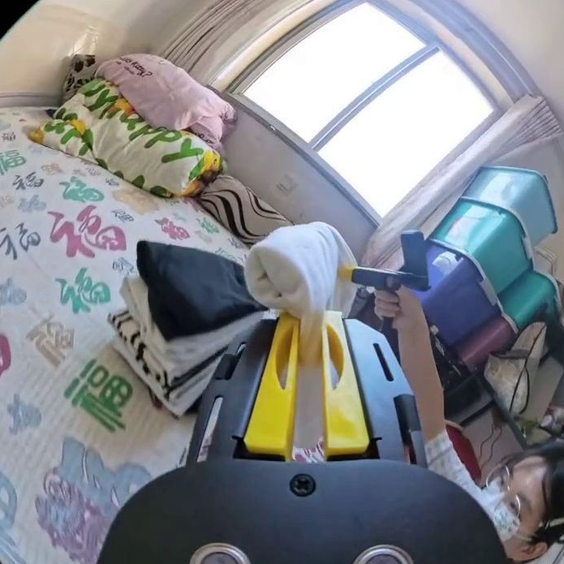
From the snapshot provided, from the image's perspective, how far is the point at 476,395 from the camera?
85.4 centimetres

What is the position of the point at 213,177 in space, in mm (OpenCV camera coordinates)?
(-359, -536, 1089)

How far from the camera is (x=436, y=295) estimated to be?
2.730 feet

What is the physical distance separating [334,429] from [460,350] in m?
1.24

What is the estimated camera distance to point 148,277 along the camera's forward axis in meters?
0.32

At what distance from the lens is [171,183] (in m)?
0.85

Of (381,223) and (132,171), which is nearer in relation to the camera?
(132,171)

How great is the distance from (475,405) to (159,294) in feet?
5.14

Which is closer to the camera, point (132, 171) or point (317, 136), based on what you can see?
point (132, 171)

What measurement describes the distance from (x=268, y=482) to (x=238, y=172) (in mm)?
1480

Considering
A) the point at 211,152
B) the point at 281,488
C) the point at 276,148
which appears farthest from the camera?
the point at 276,148

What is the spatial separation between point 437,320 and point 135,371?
42.80 inches

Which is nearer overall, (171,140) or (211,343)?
(211,343)

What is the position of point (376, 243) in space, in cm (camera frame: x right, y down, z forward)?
(55.0, -23.5, 126.5)

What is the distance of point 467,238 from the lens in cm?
82.0

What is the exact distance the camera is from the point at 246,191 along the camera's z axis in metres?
1.10

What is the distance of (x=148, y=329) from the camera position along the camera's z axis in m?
0.30

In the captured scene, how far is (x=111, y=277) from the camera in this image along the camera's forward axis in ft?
1.40

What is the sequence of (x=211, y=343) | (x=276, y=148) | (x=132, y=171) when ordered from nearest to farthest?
(x=211, y=343) → (x=132, y=171) → (x=276, y=148)

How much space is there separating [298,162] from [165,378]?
4.402ft

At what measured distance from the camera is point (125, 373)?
0.32 metres

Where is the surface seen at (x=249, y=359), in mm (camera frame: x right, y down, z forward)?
(-14, 31, 88)

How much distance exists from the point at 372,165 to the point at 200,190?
1.11 metres
